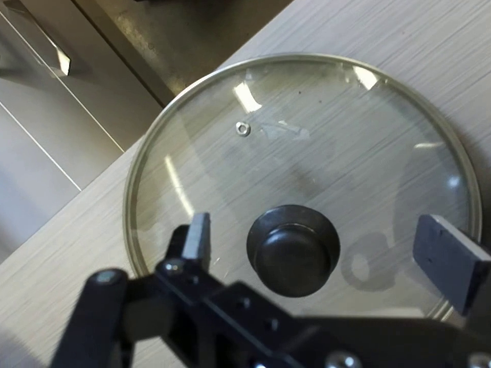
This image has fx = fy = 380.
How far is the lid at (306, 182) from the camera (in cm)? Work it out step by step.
Physical span ≈ 24.1 cm
Endpoints: (143, 142), (480, 225)
Span in the image = sqrt((480 - 143)^2 + (225 - 142)^2) = 347 px
Distance = focal length * physical span / span in the image = 380 * 24.1 / 347 = 26.4 cm
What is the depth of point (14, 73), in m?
0.61
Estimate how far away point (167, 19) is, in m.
1.11
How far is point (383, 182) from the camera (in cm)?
25.9
